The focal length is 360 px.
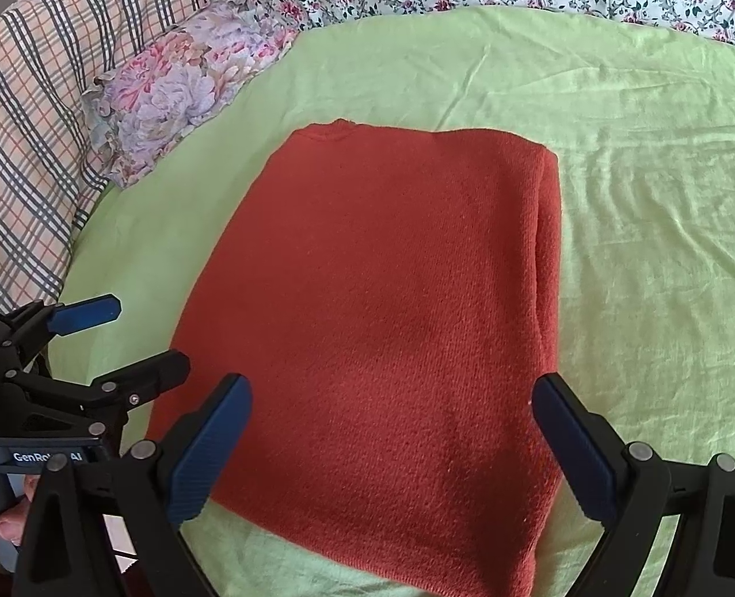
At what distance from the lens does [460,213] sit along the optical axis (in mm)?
195

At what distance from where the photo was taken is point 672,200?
0.18 metres

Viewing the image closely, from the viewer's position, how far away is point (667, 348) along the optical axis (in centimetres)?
13.8

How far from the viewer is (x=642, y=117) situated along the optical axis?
9.10 inches

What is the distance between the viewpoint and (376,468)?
14.6 centimetres

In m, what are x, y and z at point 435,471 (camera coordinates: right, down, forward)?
(0.028, 0.075, 0.138)

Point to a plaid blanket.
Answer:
[33, 87]

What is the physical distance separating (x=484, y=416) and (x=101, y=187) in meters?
0.70

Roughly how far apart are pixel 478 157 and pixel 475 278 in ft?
0.31

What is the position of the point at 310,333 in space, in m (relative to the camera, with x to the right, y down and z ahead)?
(-0.030, 0.019, 0.183)

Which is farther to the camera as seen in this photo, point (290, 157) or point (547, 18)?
point (547, 18)

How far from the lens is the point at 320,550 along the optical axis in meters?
0.13

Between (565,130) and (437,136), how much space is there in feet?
0.44

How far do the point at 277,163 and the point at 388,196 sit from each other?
0.362ft

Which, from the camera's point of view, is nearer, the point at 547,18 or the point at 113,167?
the point at 547,18

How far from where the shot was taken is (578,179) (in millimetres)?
236

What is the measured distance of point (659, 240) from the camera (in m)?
0.17
